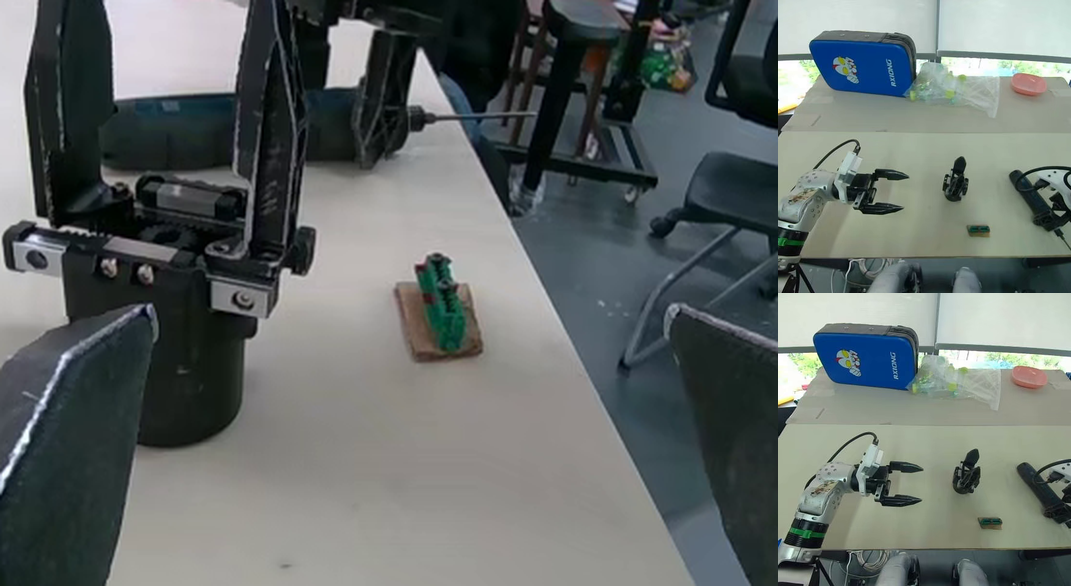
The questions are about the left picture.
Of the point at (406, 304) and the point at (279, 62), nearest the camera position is the point at (279, 62).
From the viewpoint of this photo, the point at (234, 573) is 20 cm away.
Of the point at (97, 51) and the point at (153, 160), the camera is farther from the point at (153, 160).
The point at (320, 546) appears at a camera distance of 21 cm.
